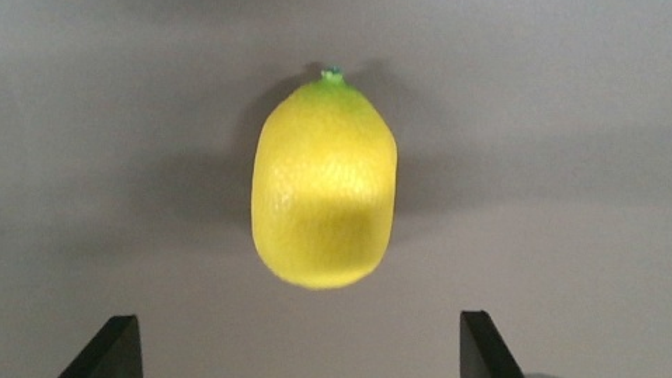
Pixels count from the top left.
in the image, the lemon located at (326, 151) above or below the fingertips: above
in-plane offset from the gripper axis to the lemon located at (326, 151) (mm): right: 7 and up: 45
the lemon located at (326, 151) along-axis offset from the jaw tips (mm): 36
